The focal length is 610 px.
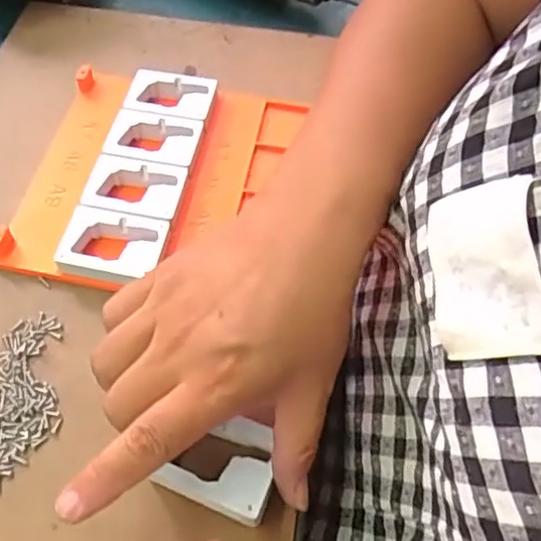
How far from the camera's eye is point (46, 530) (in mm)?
273

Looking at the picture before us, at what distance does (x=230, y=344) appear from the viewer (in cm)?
24.3

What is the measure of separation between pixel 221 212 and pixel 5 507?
19.7 cm

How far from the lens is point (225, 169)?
0.389 metres

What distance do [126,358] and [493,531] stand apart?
14.7cm

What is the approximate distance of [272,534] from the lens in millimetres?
279

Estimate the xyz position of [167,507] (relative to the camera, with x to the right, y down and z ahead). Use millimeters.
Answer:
(-47, 107, 281)

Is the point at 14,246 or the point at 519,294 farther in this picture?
the point at 14,246

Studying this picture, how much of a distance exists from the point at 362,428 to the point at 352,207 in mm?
121

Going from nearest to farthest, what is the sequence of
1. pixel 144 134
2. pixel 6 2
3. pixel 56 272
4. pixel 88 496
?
pixel 88 496 → pixel 56 272 → pixel 144 134 → pixel 6 2

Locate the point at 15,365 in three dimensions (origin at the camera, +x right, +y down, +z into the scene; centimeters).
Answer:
(-13.4, 5.0, 31.1)

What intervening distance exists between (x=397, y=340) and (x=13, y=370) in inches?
7.65

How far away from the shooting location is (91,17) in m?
0.470

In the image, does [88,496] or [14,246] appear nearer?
[88,496]

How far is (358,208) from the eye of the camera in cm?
26.7

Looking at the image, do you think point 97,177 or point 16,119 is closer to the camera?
point 97,177

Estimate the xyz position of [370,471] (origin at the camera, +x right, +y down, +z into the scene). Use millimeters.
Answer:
(47, 96, 307)

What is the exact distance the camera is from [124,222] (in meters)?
0.349

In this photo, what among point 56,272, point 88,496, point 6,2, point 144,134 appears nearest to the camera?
point 88,496

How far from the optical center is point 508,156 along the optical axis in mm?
215

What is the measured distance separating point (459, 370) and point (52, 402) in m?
0.196

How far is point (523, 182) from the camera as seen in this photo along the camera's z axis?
0.208m

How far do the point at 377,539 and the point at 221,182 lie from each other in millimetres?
214
